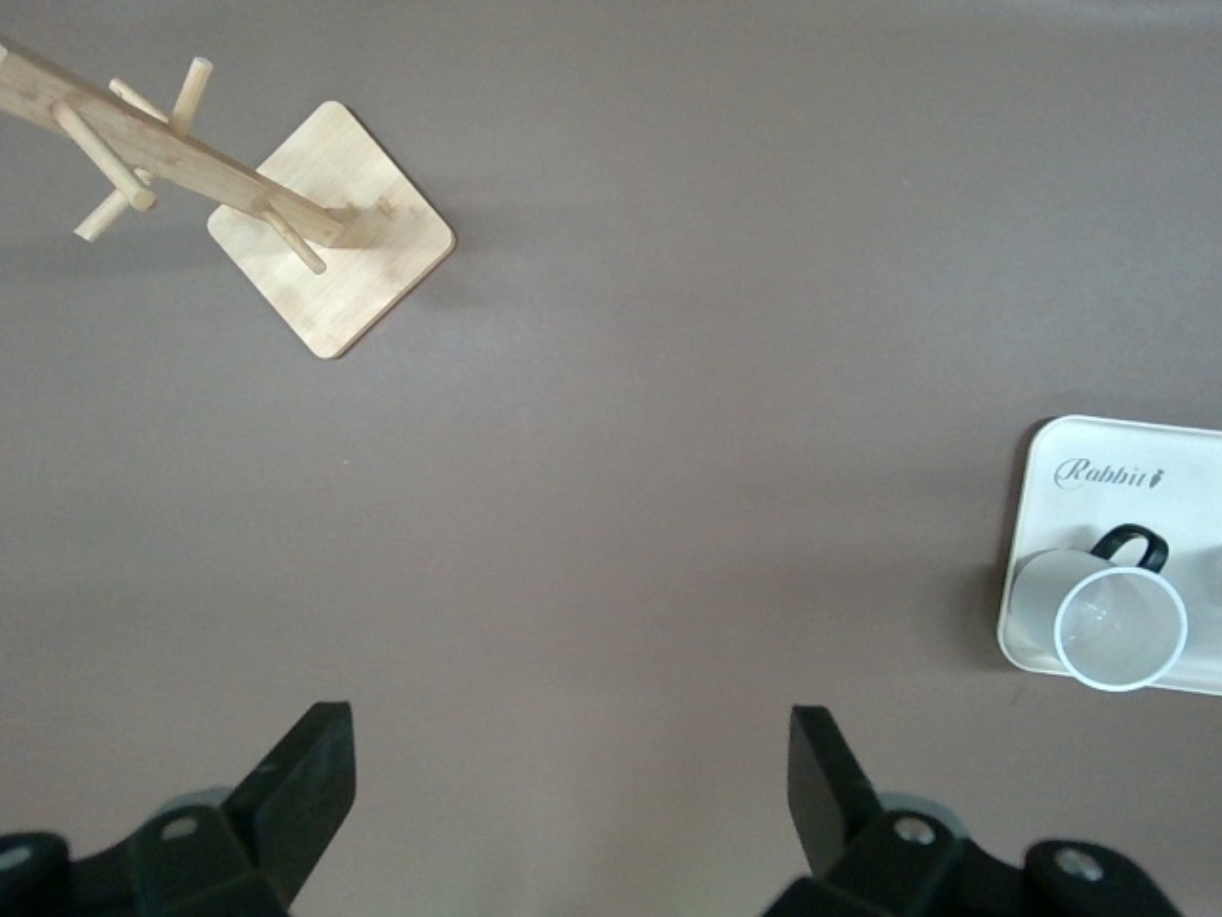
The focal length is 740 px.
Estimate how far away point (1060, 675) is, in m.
0.64
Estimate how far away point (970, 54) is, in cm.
59.3
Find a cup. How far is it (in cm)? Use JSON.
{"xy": [1119, 623], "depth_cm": 61.9}
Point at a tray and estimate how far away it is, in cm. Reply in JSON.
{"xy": [1108, 459], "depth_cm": 61.8}
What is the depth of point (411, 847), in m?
0.69
